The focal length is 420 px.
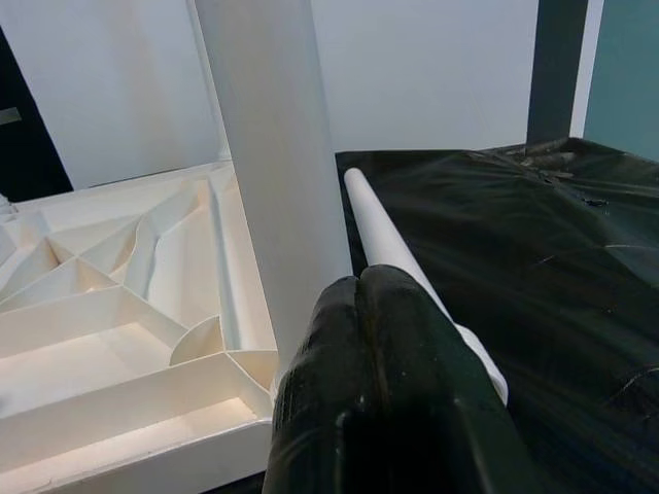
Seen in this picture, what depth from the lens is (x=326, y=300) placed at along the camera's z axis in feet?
0.269

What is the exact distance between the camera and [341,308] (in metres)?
0.074

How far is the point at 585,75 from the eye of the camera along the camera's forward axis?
68.4 centimetres

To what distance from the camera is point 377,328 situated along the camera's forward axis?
0.067m

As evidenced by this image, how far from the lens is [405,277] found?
8.0cm

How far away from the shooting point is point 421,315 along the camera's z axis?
67mm

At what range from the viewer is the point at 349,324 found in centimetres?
6.9

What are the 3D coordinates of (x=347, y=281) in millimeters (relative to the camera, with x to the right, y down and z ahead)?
(4, 8, 91)

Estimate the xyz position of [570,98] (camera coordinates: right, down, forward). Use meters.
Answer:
(0.401, -0.243, 0.696)

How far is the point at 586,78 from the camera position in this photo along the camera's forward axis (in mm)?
686

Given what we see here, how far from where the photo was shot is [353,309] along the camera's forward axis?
0.241 feet
